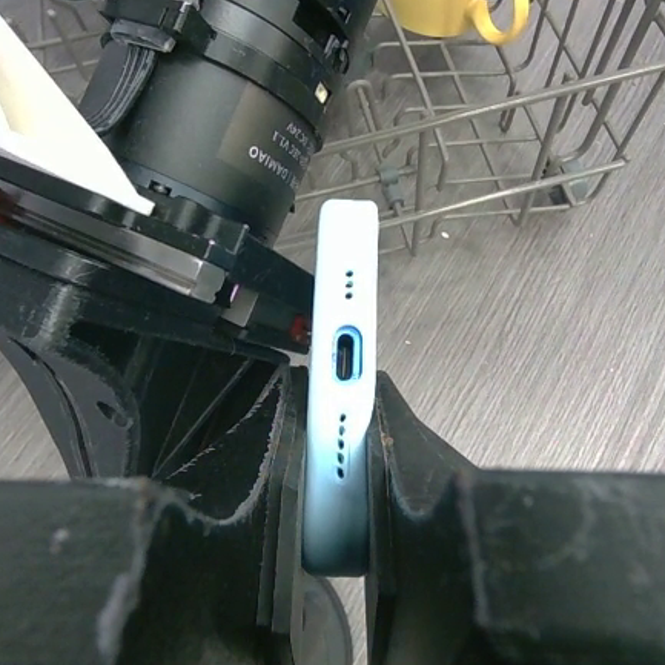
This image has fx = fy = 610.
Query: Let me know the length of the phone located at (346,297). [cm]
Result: 6.9 centimeters
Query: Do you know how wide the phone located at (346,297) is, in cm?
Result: 1.2 centimeters
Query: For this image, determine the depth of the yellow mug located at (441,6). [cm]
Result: 39.0 centimeters
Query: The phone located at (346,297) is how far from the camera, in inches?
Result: 4.5 inches
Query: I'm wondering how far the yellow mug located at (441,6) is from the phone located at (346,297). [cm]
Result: 34.3 centimeters
